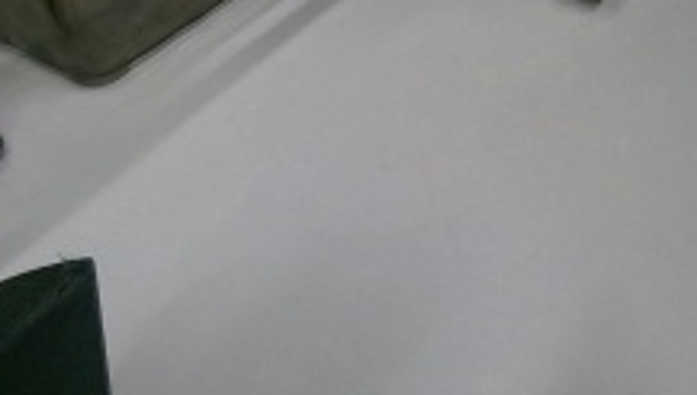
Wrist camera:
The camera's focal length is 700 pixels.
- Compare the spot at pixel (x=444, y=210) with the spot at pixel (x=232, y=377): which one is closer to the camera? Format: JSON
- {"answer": "spot at pixel (x=232, y=377)"}
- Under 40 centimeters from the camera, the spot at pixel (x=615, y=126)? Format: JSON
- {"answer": true}
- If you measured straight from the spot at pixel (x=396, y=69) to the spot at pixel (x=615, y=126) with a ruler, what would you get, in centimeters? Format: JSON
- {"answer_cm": 7}
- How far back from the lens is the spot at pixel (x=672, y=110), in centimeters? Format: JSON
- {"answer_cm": 22}
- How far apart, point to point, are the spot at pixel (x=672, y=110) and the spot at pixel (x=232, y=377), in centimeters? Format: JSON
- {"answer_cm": 16}
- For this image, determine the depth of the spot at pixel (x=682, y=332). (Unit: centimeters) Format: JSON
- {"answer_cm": 17}
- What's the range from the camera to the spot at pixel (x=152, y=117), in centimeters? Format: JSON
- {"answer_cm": 22}
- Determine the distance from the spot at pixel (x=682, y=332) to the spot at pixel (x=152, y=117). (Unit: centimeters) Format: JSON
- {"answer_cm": 16}
